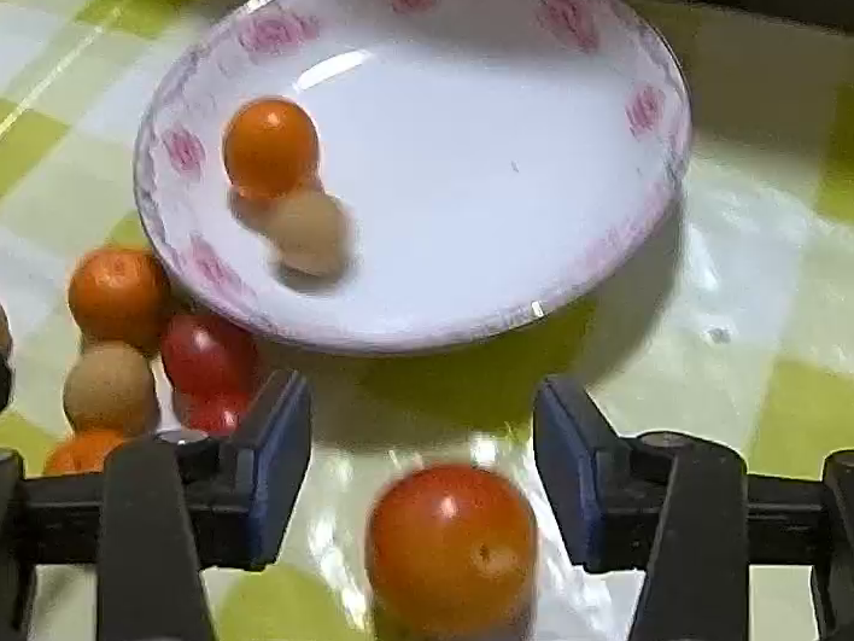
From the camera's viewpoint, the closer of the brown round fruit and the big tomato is the big tomato.
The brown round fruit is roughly 0.03 metres across.
